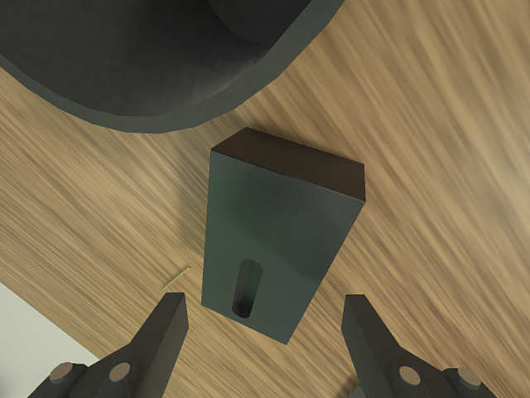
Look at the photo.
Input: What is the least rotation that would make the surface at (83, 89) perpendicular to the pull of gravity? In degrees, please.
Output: 80°.
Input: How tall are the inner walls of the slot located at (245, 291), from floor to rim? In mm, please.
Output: 8 mm.
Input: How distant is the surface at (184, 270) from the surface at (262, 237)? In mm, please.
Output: 133 mm.
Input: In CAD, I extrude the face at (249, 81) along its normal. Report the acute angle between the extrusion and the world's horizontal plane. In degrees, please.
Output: 90°.
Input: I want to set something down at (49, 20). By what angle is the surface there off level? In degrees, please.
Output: 80°.
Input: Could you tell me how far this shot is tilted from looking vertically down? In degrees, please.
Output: 36°.
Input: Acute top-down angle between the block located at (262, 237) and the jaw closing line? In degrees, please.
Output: 79°.
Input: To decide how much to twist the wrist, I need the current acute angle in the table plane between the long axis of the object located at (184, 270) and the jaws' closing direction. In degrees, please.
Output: 49°.
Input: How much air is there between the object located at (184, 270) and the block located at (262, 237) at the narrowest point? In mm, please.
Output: 38 mm.
